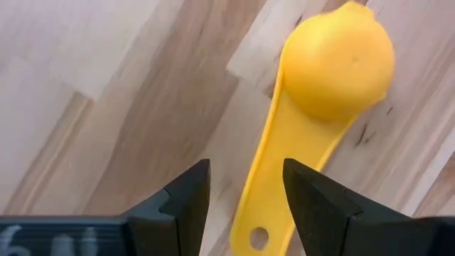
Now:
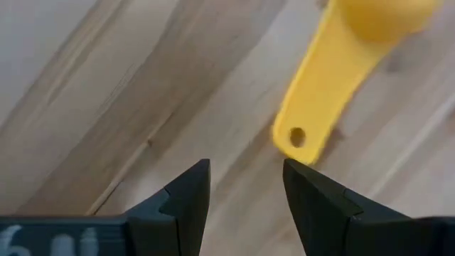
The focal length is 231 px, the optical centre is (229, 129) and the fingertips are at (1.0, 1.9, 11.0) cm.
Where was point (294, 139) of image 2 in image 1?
[255, 240]
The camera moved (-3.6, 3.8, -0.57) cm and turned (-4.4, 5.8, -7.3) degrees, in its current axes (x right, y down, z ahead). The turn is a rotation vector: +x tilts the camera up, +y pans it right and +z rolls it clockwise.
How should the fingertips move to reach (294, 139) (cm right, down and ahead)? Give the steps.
Match in image 1: (255, 240)
Lens distortion: small
With the camera's turn undone = (255, 240) rotated by (4.4, -5.8, 7.3) degrees = (218, 219)
Disparity in y = 219 - 139 = 80 px
Pixels from centre = 219 - 129 = 90 px
Depth = (focal length * move down - pixels from centre * move ahead) / disparity = (231 * 3.8 - 90 * (-0.57)) / 80 = (877.8 - (-51.3)) / 80 = 929.1 / 80 = 11.6 cm
Right of the camera = (x - centre x) * depth / focal length = (294 - 229) * 11.6 / 231 = 3.3 cm
Down from the camera = (y - centre y) * depth / focal length = (139 - 129) * 11.6 / 231 = 0.5 cm
Offset = (right, down, depth) - fingertips = (3.3, 0.5, 11.6) - (1.0, 1.9, 11.0) = (2.3, -1.4, 0.6) cm
Would closing now pinch that exact spot? maybe
